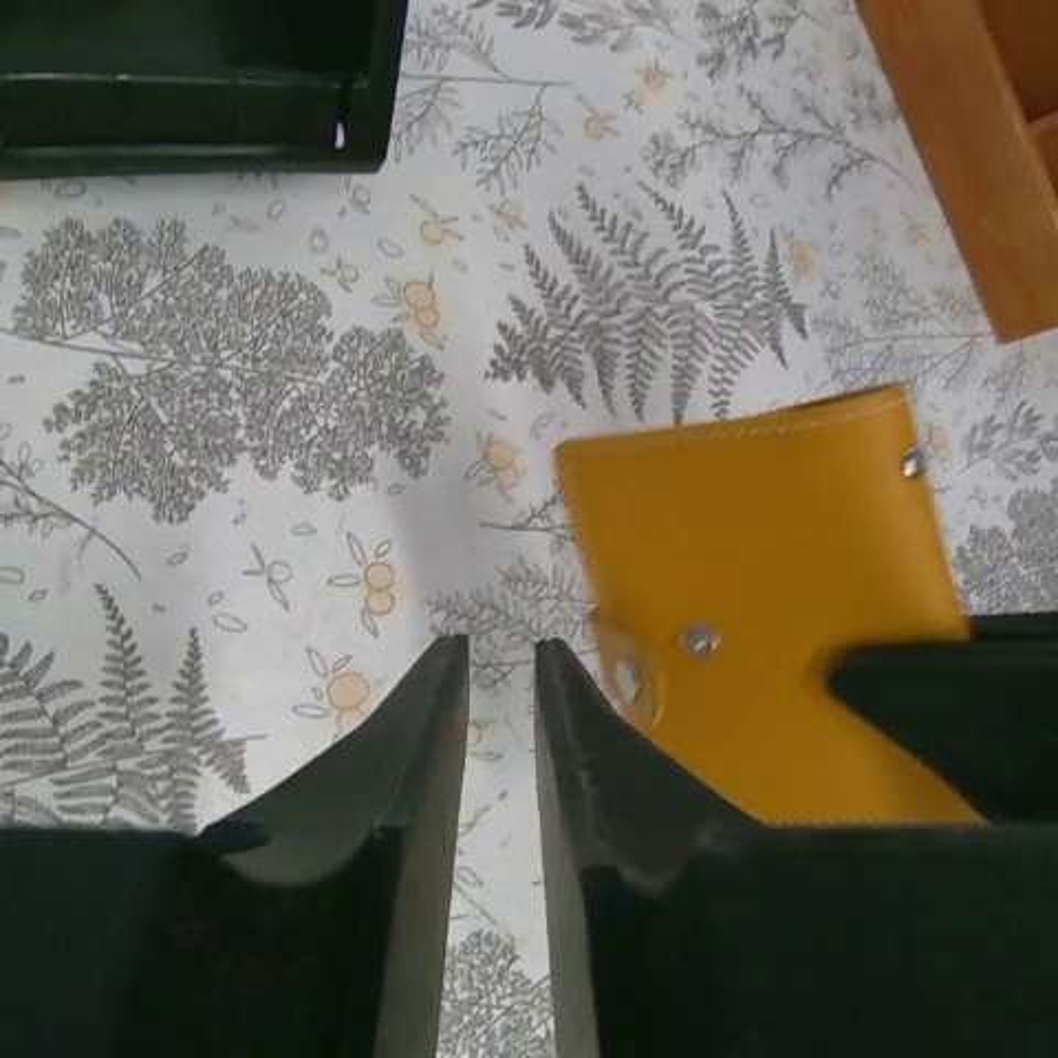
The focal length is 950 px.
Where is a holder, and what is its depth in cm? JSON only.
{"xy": [768, 552], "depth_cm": 20.5}
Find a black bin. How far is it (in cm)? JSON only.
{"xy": [150, 133], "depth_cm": 25.0}
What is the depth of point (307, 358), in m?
0.30
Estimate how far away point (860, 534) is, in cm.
19.4
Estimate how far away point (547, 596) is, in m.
0.33
